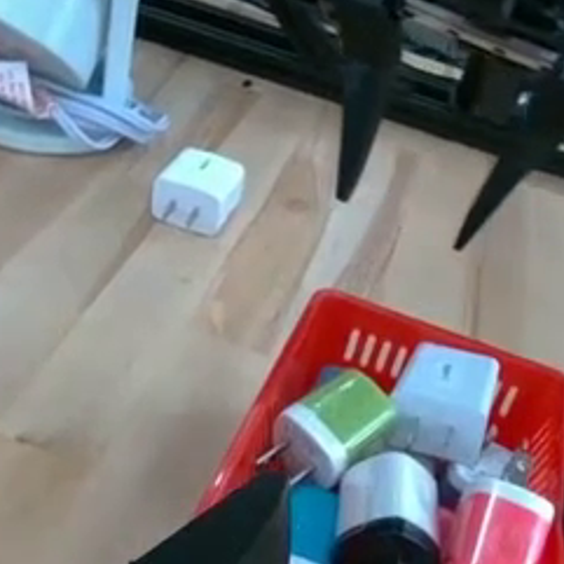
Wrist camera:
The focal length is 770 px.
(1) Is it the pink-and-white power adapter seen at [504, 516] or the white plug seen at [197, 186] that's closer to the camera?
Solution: the pink-and-white power adapter
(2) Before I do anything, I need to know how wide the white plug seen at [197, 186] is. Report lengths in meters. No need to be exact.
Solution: 0.04m
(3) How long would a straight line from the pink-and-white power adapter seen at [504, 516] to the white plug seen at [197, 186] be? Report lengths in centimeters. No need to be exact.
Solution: 26cm
